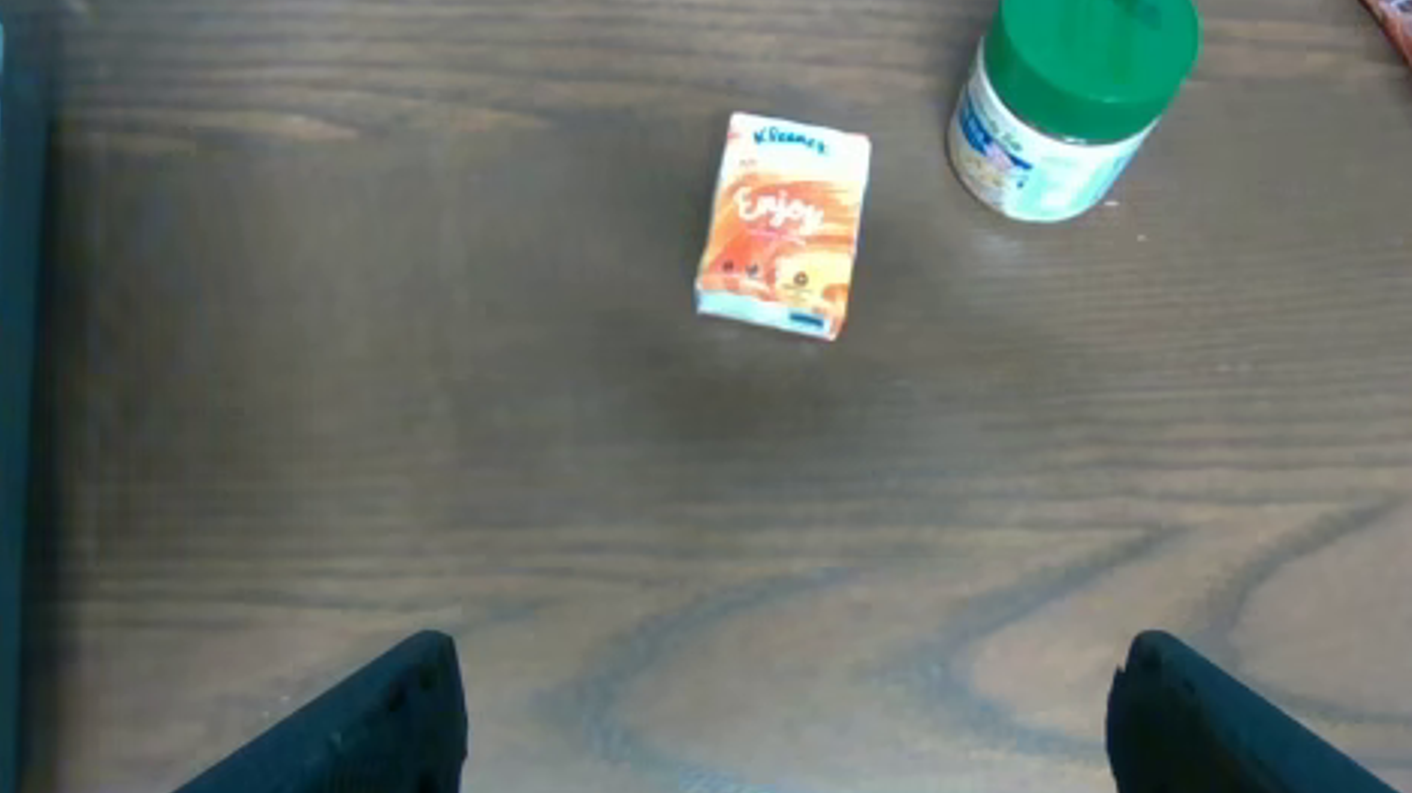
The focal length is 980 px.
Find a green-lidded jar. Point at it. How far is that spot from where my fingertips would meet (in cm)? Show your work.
Where the fingertips would meet: at (773, 686), depth ≈ 9.5 cm
Green-lidded jar: at (1087, 52), depth ≈ 30.9 cm
Forward = object depth − fingertip depth = 30.9 − 9.5 = 21.4 cm
Right of the fingertips ≈ 9.7 cm
Down from the fingertips ≈ -12.5 cm
Total distance = √(forward² + right² + down²) = √(21.4² + 9.7² + (-12.5)²) = 26.6 cm
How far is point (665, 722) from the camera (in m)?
0.31
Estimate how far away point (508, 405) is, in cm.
34.1
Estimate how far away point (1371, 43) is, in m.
0.42
